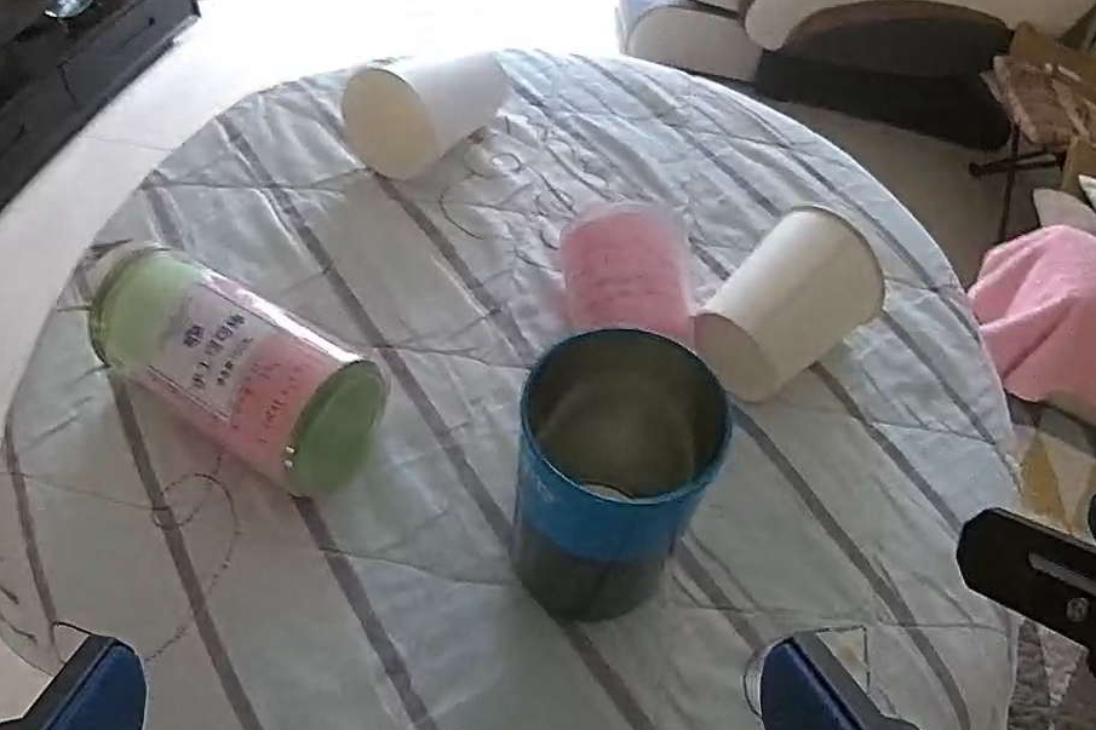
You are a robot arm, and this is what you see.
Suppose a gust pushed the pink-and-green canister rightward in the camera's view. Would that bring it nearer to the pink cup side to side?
Yes
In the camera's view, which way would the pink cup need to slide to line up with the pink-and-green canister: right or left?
Left
